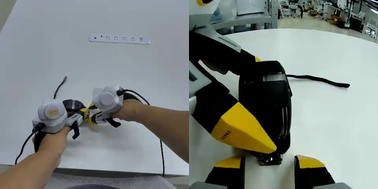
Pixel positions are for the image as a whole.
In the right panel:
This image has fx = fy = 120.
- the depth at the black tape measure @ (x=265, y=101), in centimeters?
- The black tape measure @ (x=265, y=101) sits about 9.2 cm away.
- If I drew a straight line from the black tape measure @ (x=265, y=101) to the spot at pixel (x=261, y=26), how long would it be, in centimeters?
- Estimated: 148.9 cm.
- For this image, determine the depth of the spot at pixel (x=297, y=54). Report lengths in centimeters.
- The spot at pixel (x=297, y=54) sits about 29.2 cm away.
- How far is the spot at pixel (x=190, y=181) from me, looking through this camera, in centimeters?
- Its depth is about 8.9 cm.
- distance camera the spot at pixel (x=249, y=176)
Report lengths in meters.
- 0.111 m from the camera.
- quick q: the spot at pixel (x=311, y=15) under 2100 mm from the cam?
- No.
